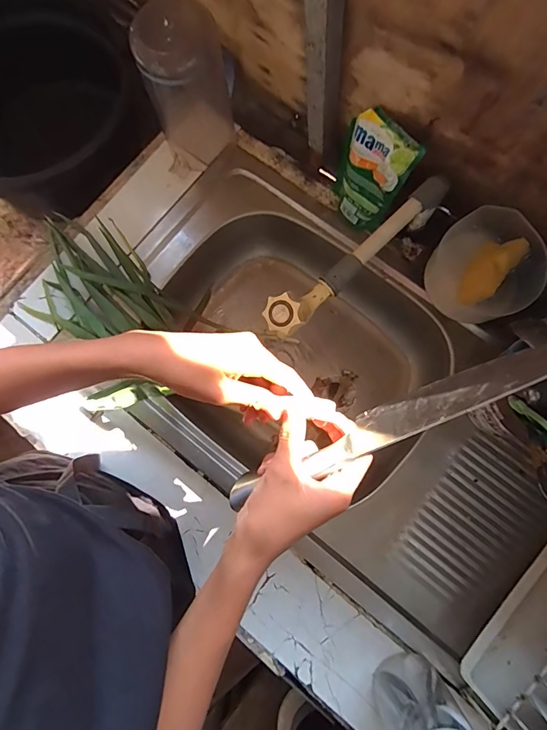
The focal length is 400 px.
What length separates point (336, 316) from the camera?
2.434 ft

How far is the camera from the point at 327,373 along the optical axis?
0.736 meters

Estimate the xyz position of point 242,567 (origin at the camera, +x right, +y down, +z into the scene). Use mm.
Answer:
(-24, 157, 308)

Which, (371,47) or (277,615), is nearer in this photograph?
(371,47)

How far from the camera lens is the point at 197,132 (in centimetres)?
73.3

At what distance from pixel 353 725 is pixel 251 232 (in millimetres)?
748

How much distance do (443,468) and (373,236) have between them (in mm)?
348

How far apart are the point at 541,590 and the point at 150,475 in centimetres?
57.4

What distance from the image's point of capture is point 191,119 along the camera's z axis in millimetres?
709

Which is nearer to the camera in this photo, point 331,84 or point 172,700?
point 172,700

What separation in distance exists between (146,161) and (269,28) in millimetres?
292

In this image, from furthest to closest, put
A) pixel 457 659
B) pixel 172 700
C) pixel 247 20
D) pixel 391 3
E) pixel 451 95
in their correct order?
pixel 247 20 > pixel 457 659 > pixel 451 95 > pixel 391 3 > pixel 172 700

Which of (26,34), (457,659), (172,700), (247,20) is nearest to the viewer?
(172,700)

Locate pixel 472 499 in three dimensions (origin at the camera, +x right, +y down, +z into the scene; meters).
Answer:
(0.291, 0.197, 0.581)

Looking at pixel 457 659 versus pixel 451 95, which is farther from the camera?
pixel 457 659

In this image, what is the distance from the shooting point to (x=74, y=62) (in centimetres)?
87.2

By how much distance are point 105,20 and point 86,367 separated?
869mm

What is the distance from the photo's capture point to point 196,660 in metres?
0.312

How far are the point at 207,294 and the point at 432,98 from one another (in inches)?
17.95

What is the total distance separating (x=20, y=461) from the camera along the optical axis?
51.4cm

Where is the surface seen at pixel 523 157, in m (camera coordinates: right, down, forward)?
(0.289, -0.241, 0.460)

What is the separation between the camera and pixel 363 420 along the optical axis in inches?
13.11

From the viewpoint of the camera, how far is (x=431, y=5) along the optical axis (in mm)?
379
